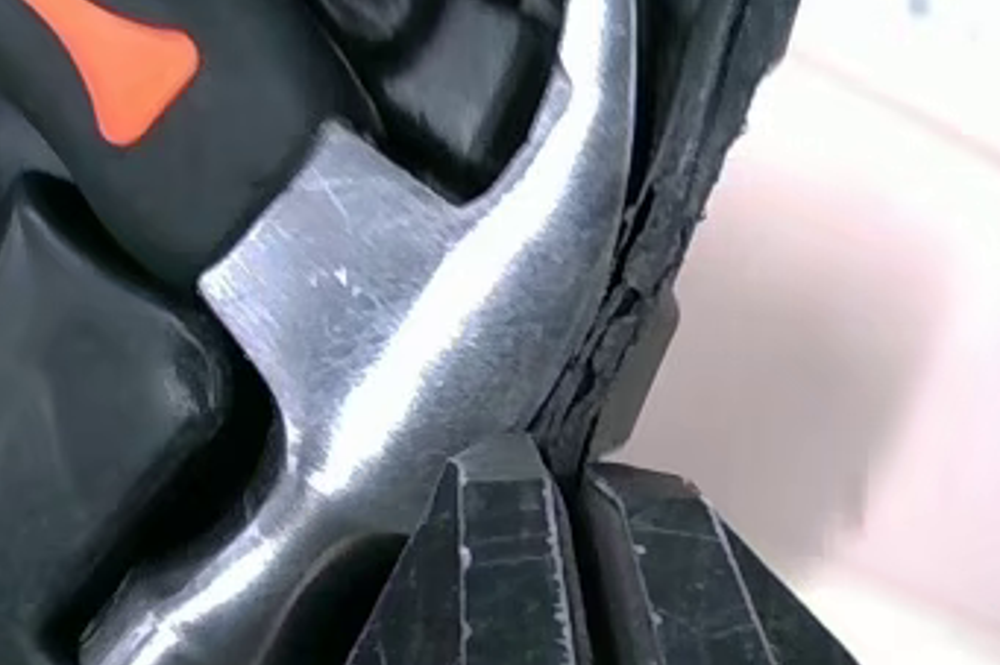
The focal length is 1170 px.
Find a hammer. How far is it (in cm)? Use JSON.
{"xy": [409, 317], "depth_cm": 12.2}
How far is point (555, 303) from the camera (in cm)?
12.1
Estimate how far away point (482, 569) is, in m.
0.082
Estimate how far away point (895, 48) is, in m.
0.251
